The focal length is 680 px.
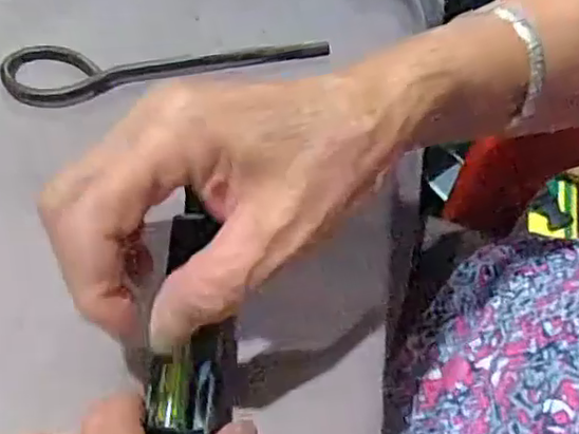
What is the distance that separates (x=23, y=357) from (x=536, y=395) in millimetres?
214

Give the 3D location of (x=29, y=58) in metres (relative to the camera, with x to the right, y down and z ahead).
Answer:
(-0.143, -0.087, 0.366)

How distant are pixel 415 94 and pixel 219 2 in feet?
0.701

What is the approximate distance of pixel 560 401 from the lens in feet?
0.938

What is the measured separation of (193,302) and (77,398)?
93mm

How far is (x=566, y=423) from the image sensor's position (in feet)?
0.909

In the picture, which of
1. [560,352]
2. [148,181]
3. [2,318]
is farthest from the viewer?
[560,352]

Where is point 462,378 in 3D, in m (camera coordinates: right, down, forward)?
(0.093, 0.088, 0.377)

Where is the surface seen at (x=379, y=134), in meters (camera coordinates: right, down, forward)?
(0.029, -0.027, 0.220)

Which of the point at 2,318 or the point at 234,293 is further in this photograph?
the point at 2,318

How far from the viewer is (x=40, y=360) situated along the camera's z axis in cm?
27.2

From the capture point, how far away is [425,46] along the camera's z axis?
25.6cm

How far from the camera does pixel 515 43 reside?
10.58 inches

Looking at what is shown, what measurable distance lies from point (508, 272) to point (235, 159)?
248 millimetres

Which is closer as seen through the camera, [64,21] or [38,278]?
[38,278]

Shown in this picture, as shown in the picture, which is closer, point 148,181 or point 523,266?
point 148,181

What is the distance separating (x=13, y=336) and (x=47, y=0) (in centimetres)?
21.3

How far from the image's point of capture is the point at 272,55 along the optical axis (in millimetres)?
374

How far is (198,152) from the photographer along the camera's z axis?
0.204m

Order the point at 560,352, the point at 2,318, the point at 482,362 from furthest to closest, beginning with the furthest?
the point at 482,362
the point at 560,352
the point at 2,318

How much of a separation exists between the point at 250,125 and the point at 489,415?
0.626 ft

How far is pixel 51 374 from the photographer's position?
0.890 ft

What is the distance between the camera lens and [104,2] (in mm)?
397
